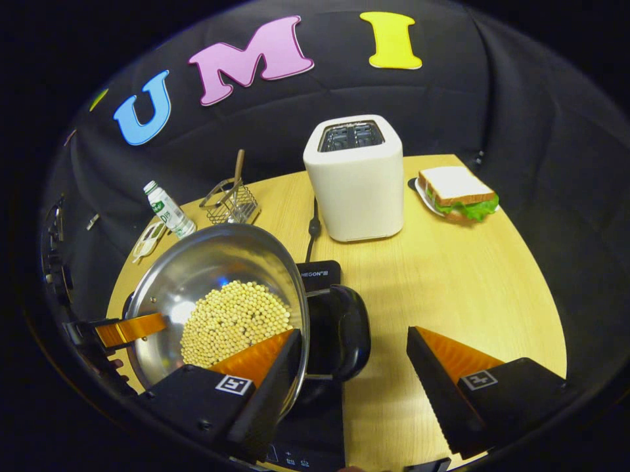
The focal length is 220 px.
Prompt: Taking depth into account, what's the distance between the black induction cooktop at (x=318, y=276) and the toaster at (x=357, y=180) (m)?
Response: ~0.14 metres

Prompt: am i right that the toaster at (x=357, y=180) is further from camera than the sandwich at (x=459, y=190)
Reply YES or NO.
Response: NO

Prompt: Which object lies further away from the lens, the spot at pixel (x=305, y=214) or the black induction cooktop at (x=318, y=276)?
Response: the spot at pixel (x=305, y=214)

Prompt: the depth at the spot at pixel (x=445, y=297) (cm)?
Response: ~22 centimetres

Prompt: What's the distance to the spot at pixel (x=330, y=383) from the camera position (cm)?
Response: ~15 centimetres

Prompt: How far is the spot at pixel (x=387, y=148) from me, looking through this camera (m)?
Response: ~0.21 metres

